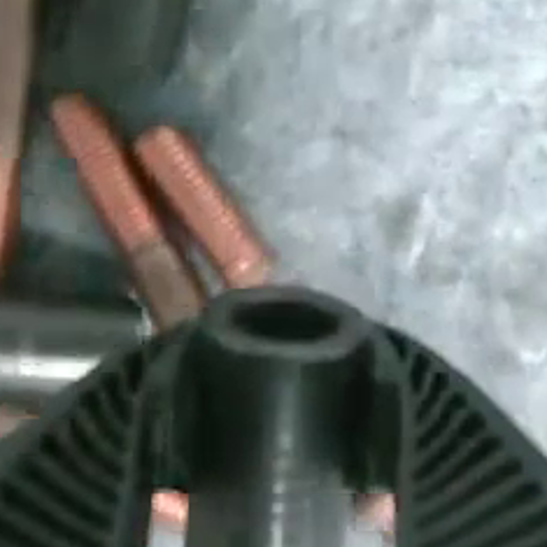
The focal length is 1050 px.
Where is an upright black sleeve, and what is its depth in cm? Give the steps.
Location: (266, 473)
Endpoints: (171, 434), (359, 488)
Size in pixels = √((359 − 171)² + (488 − 434)²) = 196 px
Real size ≈ 2.3 cm
Distance from the camera = focal length × real size ÷ size in pixels = 1050 × 2.3 ÷ 196 = 12.3 cm
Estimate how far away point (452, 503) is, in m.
0.096
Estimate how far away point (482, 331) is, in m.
0.164
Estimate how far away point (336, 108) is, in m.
0.164
